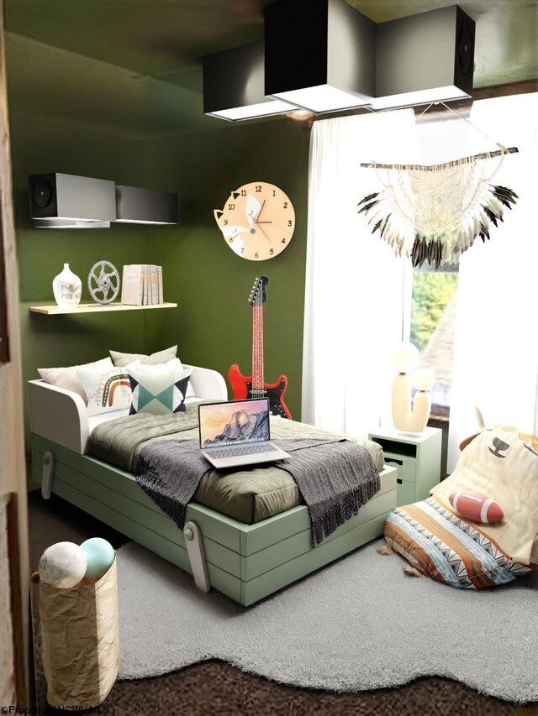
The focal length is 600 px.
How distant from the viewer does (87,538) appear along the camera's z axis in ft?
10.5

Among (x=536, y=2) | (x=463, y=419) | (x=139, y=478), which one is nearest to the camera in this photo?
(x=536, y=2)

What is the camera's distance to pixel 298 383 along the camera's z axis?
4.26 m

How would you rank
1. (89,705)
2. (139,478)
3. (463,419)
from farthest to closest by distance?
(463,419), (139,478), (89,705)

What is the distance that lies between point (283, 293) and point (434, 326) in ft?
3.49

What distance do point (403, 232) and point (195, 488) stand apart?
78.9 inches

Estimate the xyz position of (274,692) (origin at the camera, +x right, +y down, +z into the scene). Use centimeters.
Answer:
(2, 115, 206)

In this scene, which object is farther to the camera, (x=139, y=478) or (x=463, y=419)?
(x=463, y=419)

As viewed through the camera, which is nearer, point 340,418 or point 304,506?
point 304,506

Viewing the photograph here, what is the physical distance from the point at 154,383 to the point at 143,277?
1.07 metres

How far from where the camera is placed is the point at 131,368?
3658 millimetres

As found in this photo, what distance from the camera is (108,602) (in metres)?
2.01

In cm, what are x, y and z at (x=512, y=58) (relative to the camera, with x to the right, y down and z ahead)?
(120, -149, 299)

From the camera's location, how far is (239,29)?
8.91 ft

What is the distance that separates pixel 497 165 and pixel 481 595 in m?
2.20

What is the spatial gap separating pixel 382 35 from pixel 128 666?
2876 mm

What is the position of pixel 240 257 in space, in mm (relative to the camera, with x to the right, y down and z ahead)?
(-205, -735, 4395)

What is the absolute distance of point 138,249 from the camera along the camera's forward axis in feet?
15.8

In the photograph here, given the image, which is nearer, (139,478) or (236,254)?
(139,478)

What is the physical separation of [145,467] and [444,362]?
1995mm

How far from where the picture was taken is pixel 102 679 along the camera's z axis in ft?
6.54

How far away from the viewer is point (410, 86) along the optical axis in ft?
9.06

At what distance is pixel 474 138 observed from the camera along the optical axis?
11.2 ft
